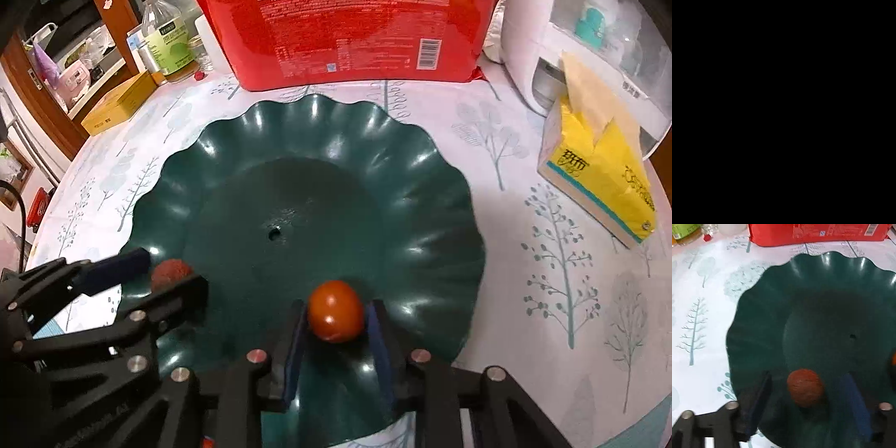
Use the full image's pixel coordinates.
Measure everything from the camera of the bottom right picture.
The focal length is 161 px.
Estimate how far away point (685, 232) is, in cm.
22.8
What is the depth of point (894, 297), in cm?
19.1
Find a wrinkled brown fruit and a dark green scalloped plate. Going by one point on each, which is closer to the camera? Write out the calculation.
Wrinkled brown fruit: at (805, 387), depth ≈ 11.7 cm
Dark green scalloped plate: at (834, 303), depth ≈ 18.4 cm
Comparison: 11.7 < 18.4
Closer: wrinkled brown fruit
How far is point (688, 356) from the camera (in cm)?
14.9
